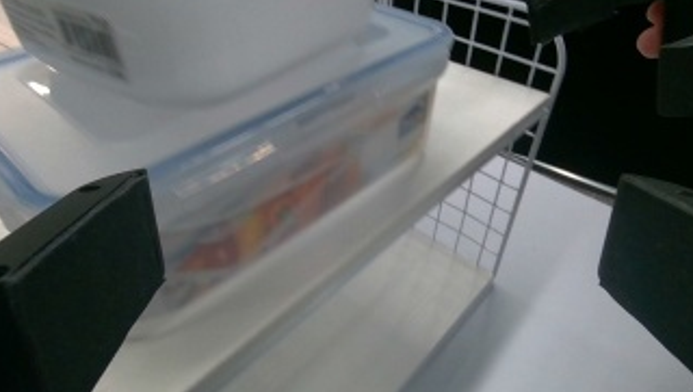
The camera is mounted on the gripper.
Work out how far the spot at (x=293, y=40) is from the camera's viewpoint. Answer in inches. 6.6 in.
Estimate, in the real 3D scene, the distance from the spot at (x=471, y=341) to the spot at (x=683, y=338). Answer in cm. 34.6 cm.
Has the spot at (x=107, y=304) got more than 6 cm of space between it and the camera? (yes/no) Yes.
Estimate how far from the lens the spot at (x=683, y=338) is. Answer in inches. 2.9 in.
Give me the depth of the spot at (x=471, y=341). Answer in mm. 401 mm.
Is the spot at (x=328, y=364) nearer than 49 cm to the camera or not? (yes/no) Yes.
